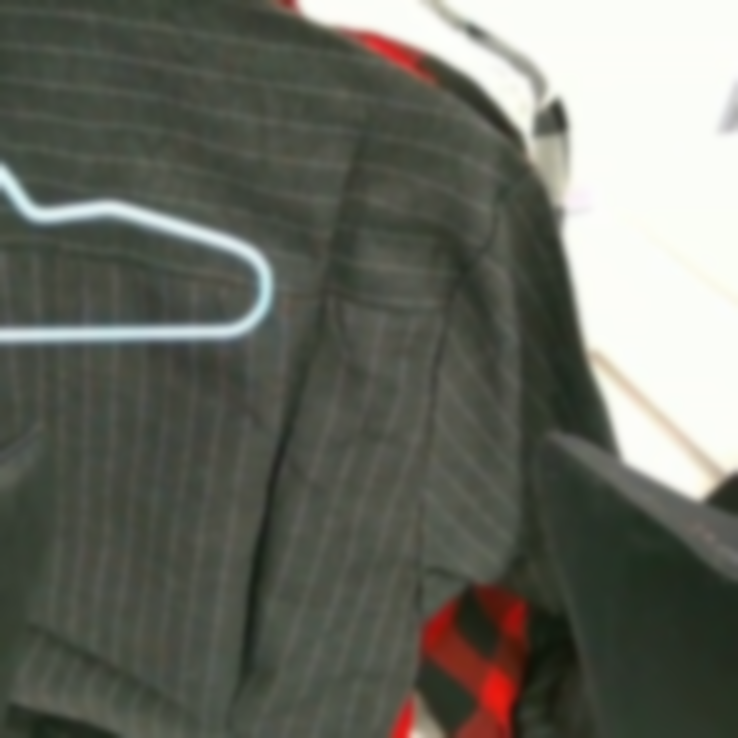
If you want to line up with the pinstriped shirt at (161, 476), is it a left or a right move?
Left.
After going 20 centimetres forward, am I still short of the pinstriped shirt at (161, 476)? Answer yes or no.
No.
